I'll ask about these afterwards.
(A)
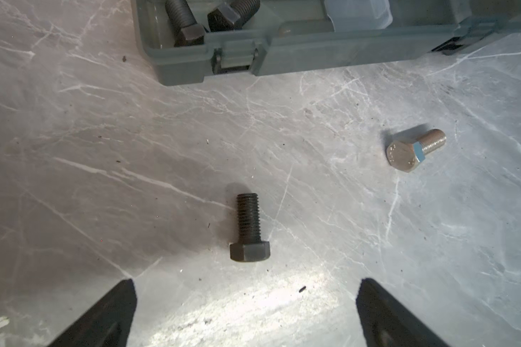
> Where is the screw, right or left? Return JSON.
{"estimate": "right"}
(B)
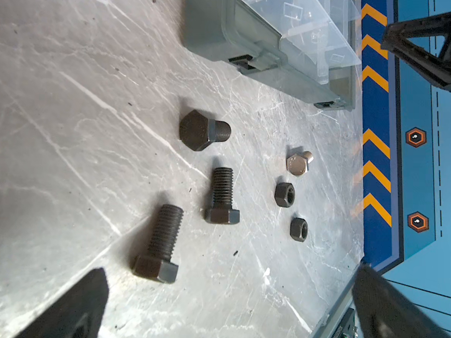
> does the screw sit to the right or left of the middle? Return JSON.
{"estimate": "left"}
